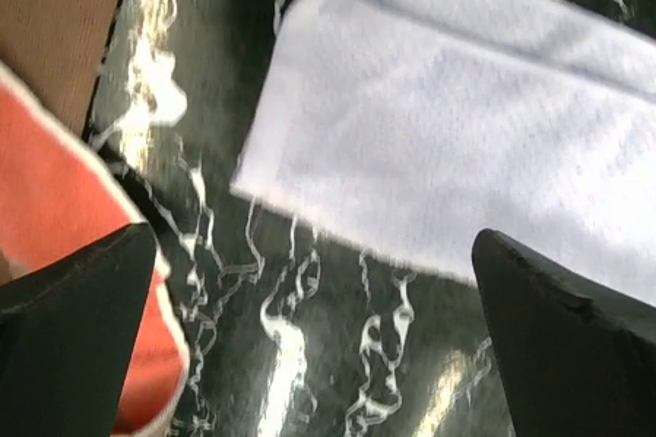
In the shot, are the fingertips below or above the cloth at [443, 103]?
below
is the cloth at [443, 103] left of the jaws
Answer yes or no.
no
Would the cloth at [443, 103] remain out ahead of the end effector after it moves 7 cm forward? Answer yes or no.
yes
